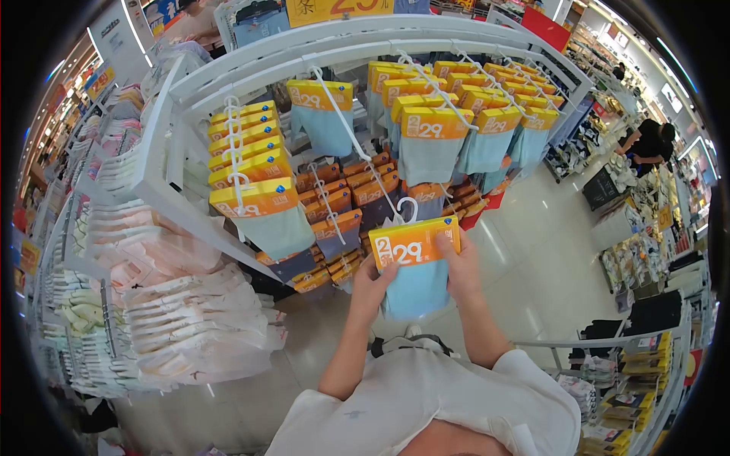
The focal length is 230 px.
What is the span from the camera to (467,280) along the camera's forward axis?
331 mm

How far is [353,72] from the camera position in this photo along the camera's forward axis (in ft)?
1.646

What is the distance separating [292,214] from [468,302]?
1.057ft

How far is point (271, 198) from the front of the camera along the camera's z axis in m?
0.320

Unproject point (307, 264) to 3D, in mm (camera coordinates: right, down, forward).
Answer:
(-191, 84, 686)

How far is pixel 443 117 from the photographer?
1.233 feet

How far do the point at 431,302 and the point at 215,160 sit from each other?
0.455 m

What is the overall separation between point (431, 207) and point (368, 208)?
0.197 meters

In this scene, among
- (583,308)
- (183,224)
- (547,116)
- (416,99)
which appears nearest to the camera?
(183,224)

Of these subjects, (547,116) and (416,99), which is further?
(547,116)

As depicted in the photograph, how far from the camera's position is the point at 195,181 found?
59.7cm

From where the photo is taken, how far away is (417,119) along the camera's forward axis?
38.2 cm

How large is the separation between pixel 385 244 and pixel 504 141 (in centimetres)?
44.5

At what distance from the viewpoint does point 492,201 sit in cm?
104.1

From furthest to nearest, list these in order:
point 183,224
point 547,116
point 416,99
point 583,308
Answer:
point 583,308, point 547,116, point 416,99, point 183,224

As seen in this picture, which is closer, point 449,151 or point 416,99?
point 416,99

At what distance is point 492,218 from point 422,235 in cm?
177.2

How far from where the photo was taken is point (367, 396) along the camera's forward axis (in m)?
0.295

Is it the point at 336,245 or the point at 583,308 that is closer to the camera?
the point at 336,245

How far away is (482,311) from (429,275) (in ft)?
0.361

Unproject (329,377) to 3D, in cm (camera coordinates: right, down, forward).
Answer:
(-7.8, 26.8, 38.0)

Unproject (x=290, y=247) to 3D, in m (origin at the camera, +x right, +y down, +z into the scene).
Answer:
(-0.159, 0.021, 0.445)

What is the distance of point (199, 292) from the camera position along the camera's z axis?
490 millimetres
